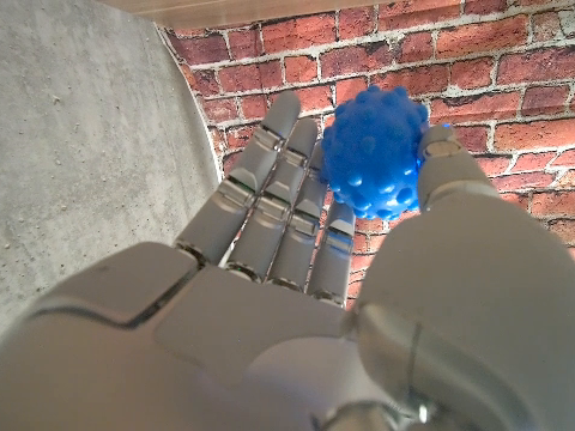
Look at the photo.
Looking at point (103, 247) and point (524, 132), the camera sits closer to point (103, 247).
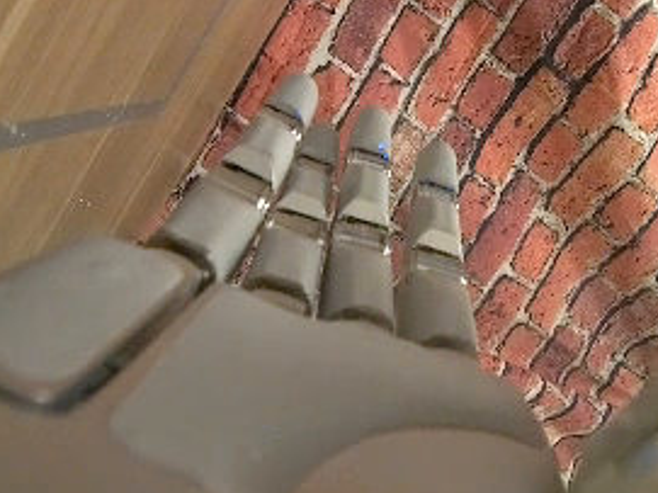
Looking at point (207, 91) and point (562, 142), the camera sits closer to point (207, 91).
